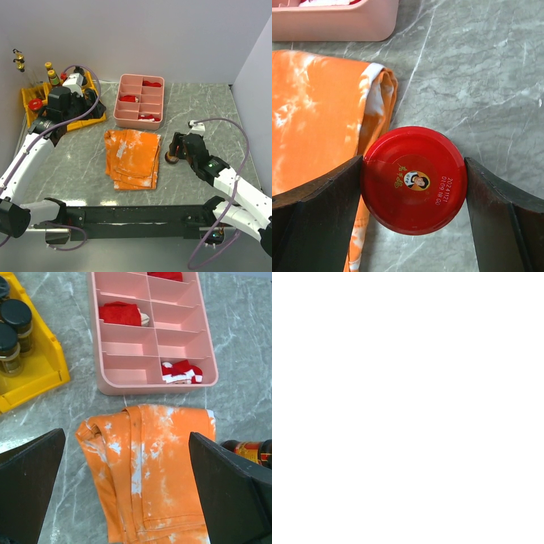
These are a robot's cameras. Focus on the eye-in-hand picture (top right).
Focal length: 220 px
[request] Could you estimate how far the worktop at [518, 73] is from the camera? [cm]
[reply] It's roughly 25.2 centimeters from the lens.
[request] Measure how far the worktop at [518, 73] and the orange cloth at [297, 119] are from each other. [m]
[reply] Straight line: 0.275 meters.
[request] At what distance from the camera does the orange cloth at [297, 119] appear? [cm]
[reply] It's roughly 28.7 centimeters from the lens.
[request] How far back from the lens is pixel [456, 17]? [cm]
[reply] Maybe 28.0 centimeters.
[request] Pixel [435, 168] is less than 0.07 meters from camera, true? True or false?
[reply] False.
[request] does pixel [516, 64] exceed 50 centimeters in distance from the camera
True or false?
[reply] False.
